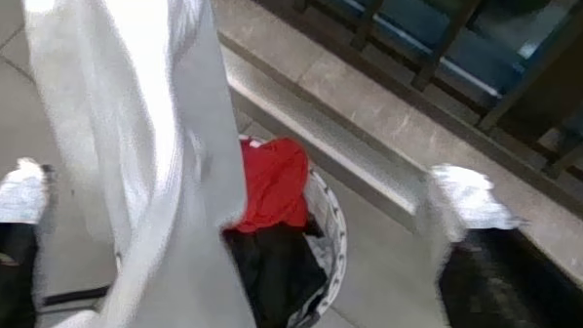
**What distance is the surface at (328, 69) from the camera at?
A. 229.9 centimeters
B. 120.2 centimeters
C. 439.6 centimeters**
B.

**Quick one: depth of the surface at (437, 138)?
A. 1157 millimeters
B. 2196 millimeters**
A.

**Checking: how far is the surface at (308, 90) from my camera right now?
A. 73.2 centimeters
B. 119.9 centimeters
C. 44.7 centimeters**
B.

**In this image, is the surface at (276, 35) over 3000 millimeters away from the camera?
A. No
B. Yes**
A.

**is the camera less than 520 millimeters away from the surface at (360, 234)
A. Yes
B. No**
B.

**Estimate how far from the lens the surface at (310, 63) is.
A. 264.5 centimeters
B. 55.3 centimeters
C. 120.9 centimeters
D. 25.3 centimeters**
C.

